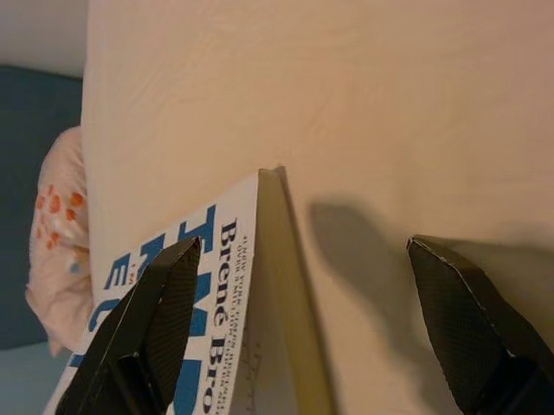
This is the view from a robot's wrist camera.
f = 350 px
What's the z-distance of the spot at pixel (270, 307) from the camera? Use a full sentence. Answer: The camera sees the spot at pixel (270, 307) at a depth of 135 mm.
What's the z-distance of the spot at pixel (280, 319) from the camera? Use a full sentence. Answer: The camera sees the spot at pixel (280, 319) at a depth of 131 mm.
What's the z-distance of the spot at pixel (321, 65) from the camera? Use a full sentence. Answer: The camera sees the spot at pixel (321, 65) at a depth of 140 mm.
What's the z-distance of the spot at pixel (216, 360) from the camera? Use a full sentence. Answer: The camera sees the spot at pixel (216, 360) at a depth of 138 mm.
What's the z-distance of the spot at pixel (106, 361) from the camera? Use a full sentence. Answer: The camera sees the spot at pixel (106, 361) at a depth of 67 mm.
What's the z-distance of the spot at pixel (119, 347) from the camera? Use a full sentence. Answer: The camera sees the spot at pixel (119, 347) at a depth of 69 mm.
